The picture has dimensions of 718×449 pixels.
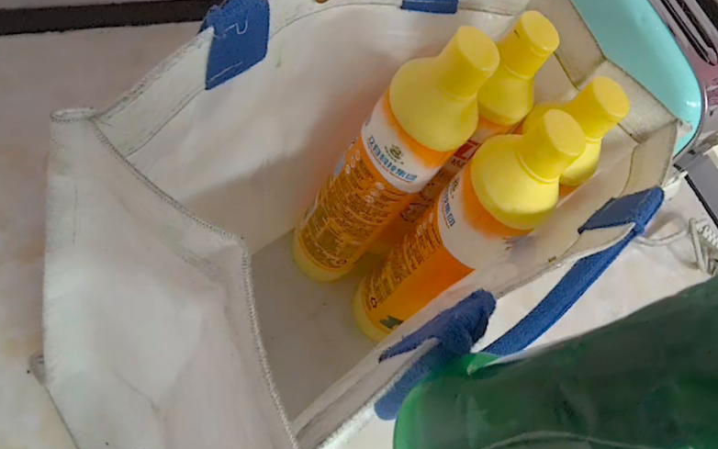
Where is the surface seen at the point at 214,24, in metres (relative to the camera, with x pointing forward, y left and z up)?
(0.251, 0.057, 0.077)

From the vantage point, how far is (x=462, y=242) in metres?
0.362

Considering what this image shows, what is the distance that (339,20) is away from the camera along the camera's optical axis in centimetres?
33.4

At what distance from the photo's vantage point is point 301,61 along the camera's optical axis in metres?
0.343

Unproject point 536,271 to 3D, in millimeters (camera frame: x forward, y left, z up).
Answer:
(321, -95, -22)

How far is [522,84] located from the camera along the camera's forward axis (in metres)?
0.356

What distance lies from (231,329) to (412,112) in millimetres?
160

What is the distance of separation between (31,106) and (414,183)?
0.944 feet

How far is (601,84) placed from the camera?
0.341 metres

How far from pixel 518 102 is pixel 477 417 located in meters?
0.213

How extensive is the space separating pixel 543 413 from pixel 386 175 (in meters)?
0.212

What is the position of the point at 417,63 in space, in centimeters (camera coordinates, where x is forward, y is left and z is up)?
(33.9, -3.4, 8.6)

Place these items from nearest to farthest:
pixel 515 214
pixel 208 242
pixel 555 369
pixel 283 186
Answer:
1. pixel 555 369
2. pixel 208 242
3. pixel 515 214
4. pixel 283 186

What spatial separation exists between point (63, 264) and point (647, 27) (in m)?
0.480

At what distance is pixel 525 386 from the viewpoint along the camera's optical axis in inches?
7.37

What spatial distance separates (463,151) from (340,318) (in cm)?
16.4

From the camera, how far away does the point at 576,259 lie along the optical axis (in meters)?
0.317

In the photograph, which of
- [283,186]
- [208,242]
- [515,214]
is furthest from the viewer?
[283,186]

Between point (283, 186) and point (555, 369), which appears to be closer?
point (555, 369)

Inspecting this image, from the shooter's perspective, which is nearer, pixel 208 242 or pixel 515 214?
pixel 208 242

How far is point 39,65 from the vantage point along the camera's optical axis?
1.579 feet

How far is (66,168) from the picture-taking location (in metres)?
0.229
